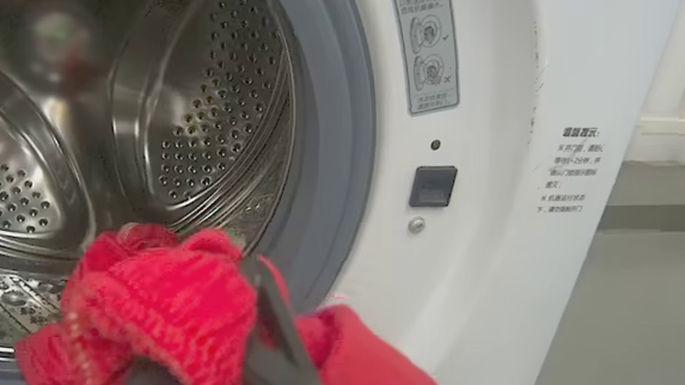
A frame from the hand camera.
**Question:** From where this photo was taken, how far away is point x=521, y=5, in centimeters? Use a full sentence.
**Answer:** In this image, the depth of point x=521, y=5 is roughly 26.9 cm.

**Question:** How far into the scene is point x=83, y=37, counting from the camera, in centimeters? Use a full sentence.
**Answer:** From the lens, point x=83, y=37 is about 53.8 cm away.

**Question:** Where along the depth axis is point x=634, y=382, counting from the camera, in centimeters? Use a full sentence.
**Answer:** The z-distance from the camera to point x=634, y=382 is 96.3 cm.

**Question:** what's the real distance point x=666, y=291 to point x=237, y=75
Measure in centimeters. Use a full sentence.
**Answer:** From point x=666, y=291 to point x=237, y=75 it is 102.3 cm.

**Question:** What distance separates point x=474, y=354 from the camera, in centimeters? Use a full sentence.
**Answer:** Point x=474, y=354 has a depth from the camera of 34.9 cm.

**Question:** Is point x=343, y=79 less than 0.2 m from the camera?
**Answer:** No

